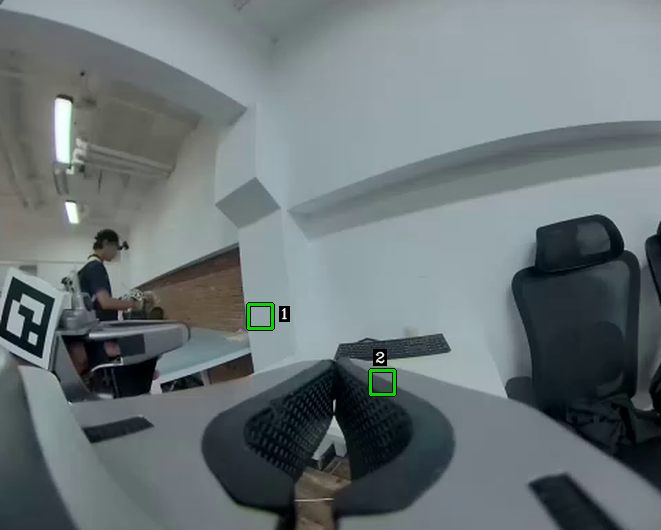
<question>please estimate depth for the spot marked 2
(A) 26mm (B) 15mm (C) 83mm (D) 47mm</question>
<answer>C</answer>
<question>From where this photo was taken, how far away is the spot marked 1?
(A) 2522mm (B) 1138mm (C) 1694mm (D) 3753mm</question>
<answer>B</answer>
